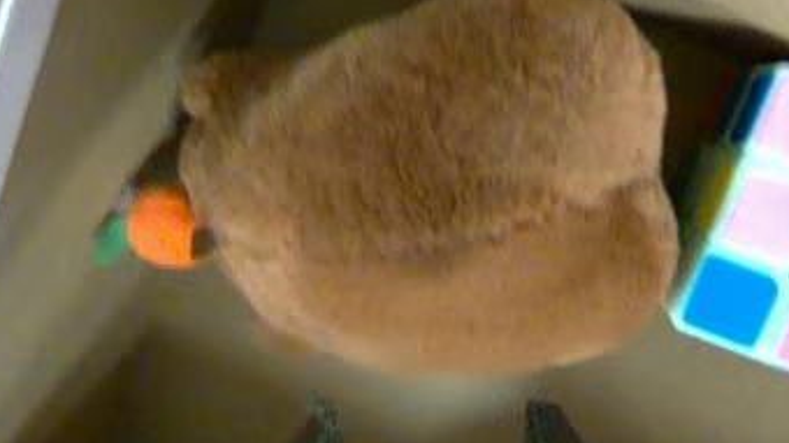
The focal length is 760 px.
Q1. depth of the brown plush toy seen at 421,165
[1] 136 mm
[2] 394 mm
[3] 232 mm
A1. 1

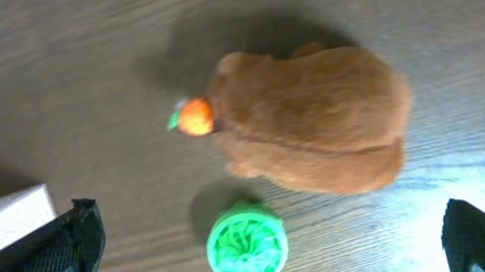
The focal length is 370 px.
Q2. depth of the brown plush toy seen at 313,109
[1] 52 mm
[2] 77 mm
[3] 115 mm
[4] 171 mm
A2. 4

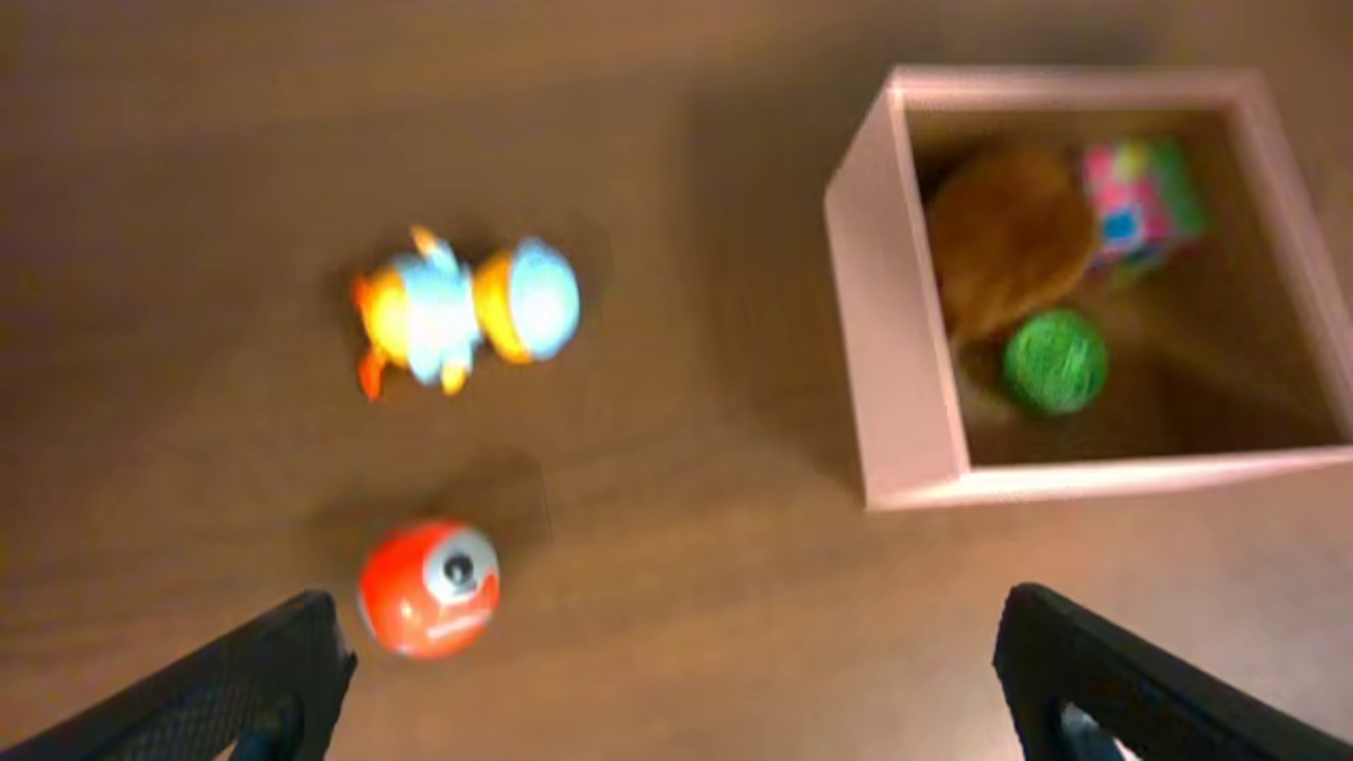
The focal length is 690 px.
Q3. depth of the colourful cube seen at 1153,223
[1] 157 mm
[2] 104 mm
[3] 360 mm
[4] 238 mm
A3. 3

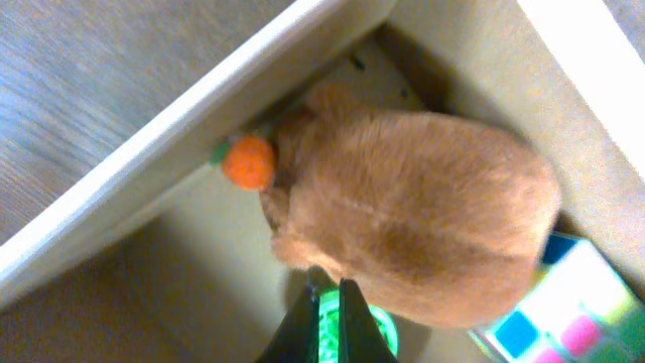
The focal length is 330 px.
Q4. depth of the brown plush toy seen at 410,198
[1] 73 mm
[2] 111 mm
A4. 2

